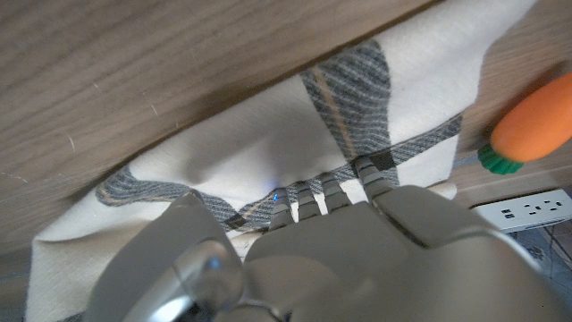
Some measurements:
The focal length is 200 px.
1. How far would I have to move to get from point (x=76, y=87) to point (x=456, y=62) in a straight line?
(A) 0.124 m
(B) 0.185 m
B
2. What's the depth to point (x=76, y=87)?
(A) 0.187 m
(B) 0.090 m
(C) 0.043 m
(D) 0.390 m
B
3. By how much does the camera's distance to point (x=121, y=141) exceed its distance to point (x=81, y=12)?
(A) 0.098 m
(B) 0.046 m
B
